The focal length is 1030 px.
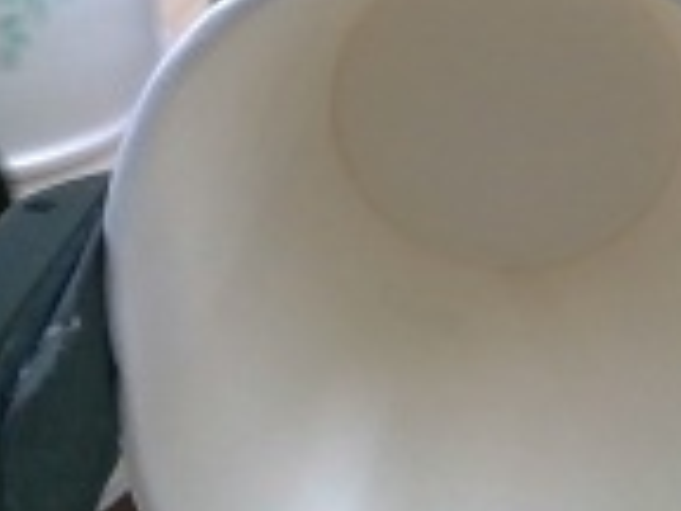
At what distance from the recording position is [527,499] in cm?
10.3

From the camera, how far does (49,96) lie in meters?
0.151

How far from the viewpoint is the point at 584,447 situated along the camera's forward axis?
104 millimetres

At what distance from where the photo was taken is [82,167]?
0.161 metres

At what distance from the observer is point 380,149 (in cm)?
14.4
